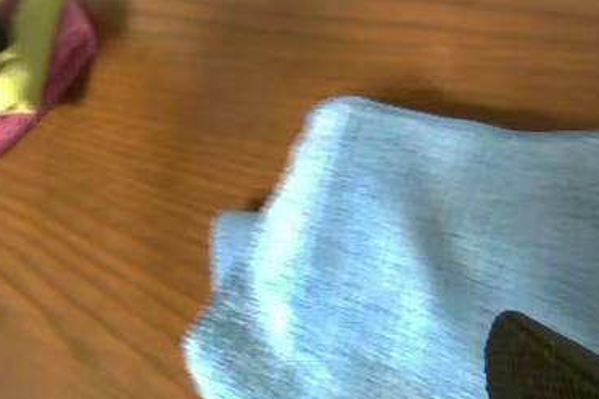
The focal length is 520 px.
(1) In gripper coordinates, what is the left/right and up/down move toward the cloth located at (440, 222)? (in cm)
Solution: It's 6.9 centimeters to the right and 2.0 centimeters down.
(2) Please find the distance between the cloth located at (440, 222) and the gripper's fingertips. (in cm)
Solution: About 10.5 centimeters straight-line.
